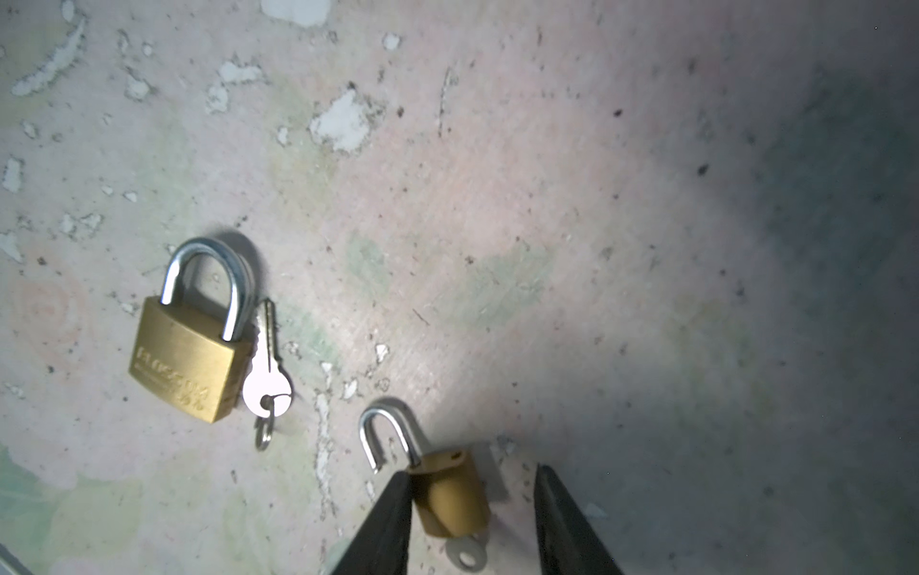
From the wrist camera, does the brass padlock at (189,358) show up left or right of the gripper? left
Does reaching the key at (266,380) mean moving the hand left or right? left
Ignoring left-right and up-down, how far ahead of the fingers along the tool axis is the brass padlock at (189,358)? 2.2 cm
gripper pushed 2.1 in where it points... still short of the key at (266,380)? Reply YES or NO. NO
